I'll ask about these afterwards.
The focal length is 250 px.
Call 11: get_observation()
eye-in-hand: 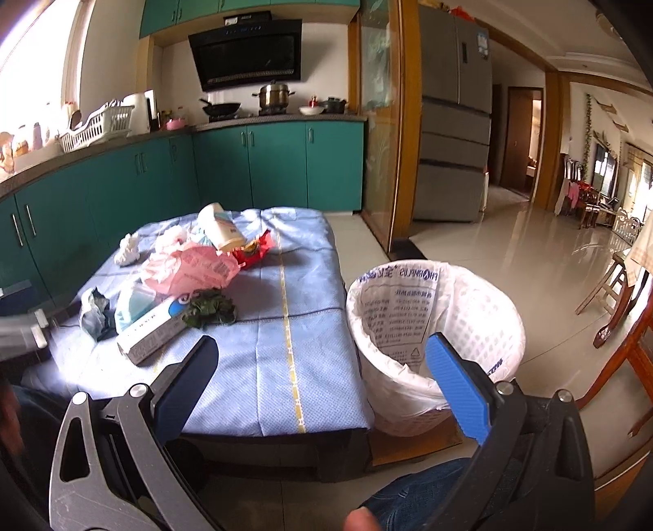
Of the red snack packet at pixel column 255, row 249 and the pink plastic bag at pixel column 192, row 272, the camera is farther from the red snack packet.
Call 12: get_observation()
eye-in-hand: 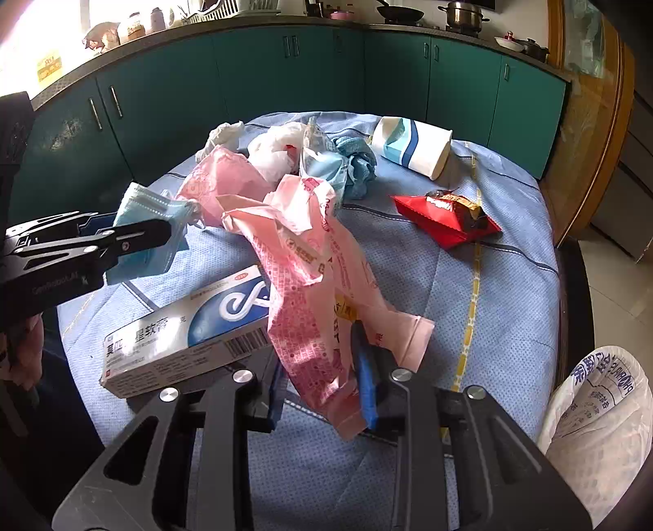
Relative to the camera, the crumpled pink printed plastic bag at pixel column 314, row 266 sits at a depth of 99 mm.
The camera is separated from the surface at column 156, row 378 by 121 mm.
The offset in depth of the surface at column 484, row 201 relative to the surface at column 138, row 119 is -216 mm.
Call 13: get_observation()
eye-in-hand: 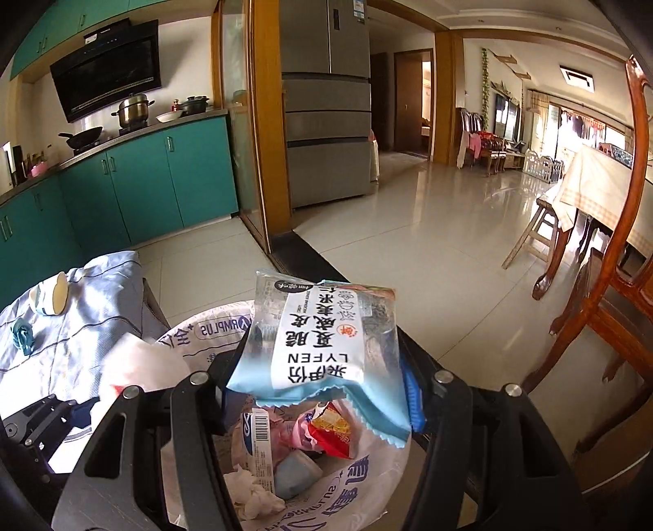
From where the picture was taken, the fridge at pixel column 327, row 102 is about 1472 mm away.
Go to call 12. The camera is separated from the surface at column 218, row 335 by 128 mm.
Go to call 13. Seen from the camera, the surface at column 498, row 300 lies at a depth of 973 mm.
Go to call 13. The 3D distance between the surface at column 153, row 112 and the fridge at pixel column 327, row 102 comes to 1389 mm.
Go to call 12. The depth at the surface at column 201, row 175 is 164 mm.
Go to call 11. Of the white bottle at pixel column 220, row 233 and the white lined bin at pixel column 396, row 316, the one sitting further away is the white lined bin.
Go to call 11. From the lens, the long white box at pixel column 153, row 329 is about 245 mm away.
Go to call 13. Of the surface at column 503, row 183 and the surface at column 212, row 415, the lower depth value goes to the surface at column 212, row 415.
